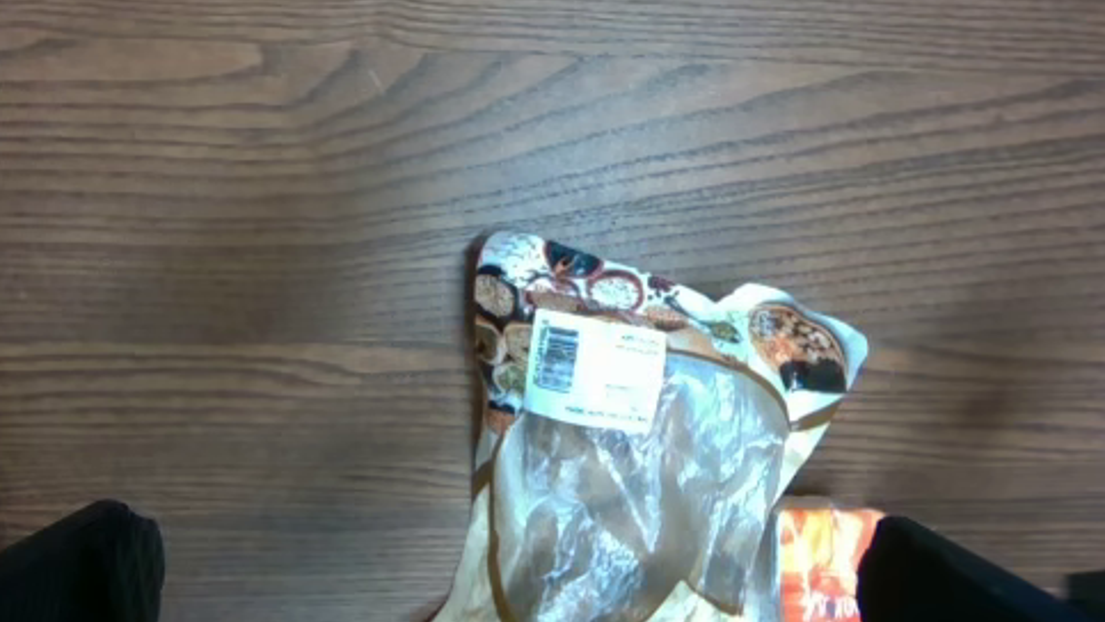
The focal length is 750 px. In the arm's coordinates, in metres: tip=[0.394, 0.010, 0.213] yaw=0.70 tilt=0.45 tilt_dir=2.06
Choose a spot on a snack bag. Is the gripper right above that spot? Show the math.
Snack bag: at (666, 389)
Going straight down, the gripper lands at: (448, 358)
Gap right in the image ≈ 0.079 m
Gap up in the image ≈ -0.006 m
Image right, in the arm's axes = (cos(yaw), sin(yaw)) = (cos(0.70), sin(0.70)) = (0.765, 0.644)
Image up, in the arm's axes = (-sin(yaw), cos(yaw)) = (-0.644, 0.765)
Move = gap right · image right + gap up · image up = 0.079 · (0.765, 0.644) + (-0.006) · (-0.644, 0.765) = (0.064, 0.046) m
Goal = tip + move = (0.394, 0.010) + (0.064, 0.046) = (0.458, 0.056) m
Length of the move = √(0.064² + 0.046²) = 0.079 m
Lined up (within 0.02 m)? 0.079 ≥ 0.02, so no
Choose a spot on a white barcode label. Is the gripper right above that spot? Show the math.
White barcode label: at (595, 367)
Going straight down, the gripper lands at: (448, 358)
Gap right in the image ≈ 0.052 m
Gap up in the image ≈ 0.002 m
Image right, in the arm's axes = (cos(yaw), sin(yaw)) = (cos(0.70), sin(0.70)) = (0.765, 0.644)
Image up, in the arm's axes = (-sin(yaw), cos(yaw)) = (-0.644, 0.765)
Move = gap right · image right + gap up · image up = 0.052 · (0.765, 0.644) + 0.002 · (-0.644, 0.765) = (0.038, 0.035) m
Goal = tip + move = (0.394, 0.010) + (0.038, 0.035) = (0.432, 0.045) m
Length of the move = √(0.038² + 0.035²) = 0.052 m
Lined up (within 0.02 m)? 0.052 ≥ 0.02, so no
